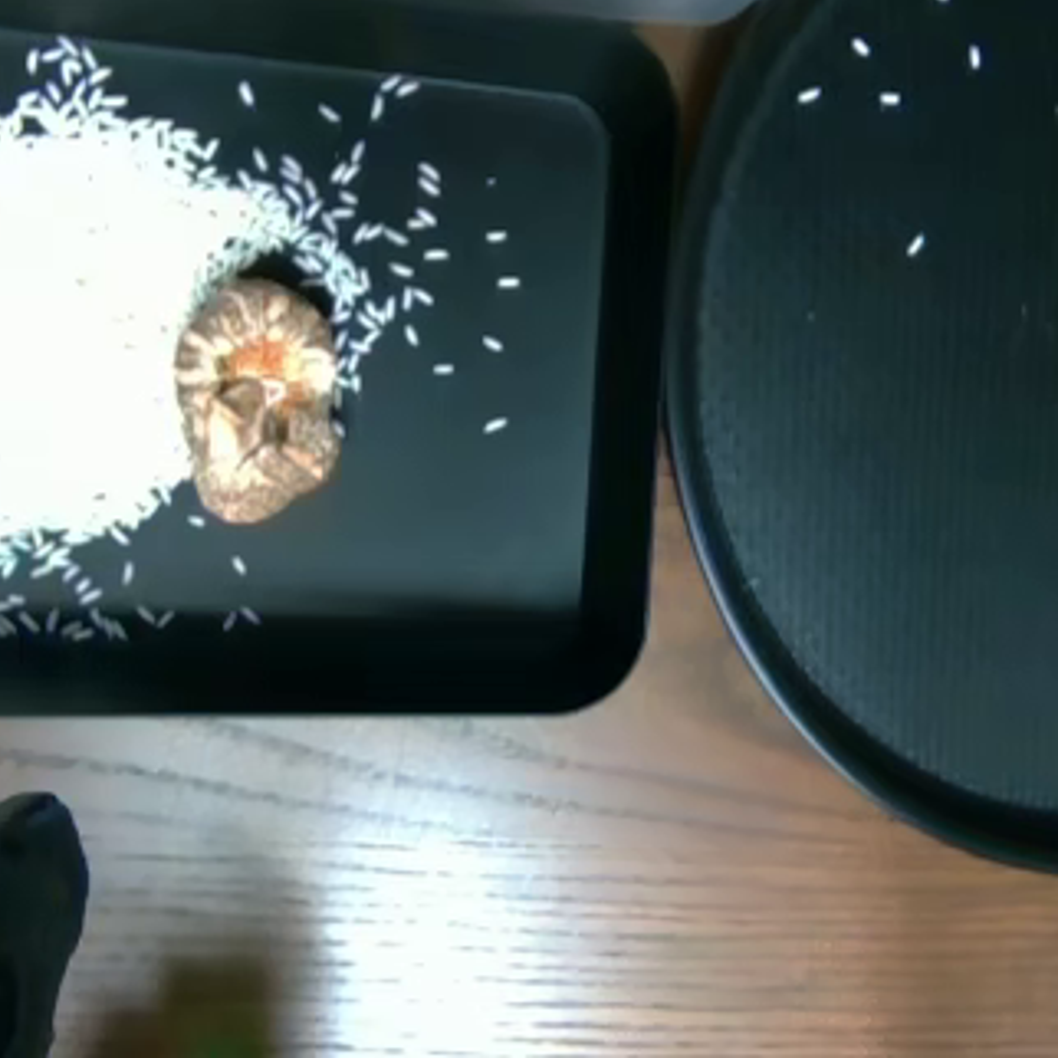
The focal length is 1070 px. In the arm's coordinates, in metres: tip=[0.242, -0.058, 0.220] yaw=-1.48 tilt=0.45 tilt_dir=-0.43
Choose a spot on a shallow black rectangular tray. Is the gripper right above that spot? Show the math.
Shallow black rectangular tray: pixel (451, 579)
Where the gripper would land: (406, 526)
Gap right in the picture: about 0.014 m
Gap up in the picture: about -0.016 m
Picture right, in the arm's axes = (cos(yaw), sin(yaw)) = (cos(-1.48), sin(-1.48)) = (0.091, -0.996)
Picture up, in the arm's axes = (-sin(yaw), cos(yaw)) = (0.996, 0.091)
Move = gap right * picture right + gap up * picture up = 0.014 * (0.091, -0.996) + (-0.016) * (0.996, 0.091) = (-0.015, -0.015) m
Goal = tip + move = (0.242, -0.058) + (-0.015, -0.015) = (0.227, -0.073) m
Length of the move = sqrt((-0.015)^2 + (-0.015)^2) = 0.021 m
Lined up (within 0.02 m)? 0.021 >= 0.02, so no
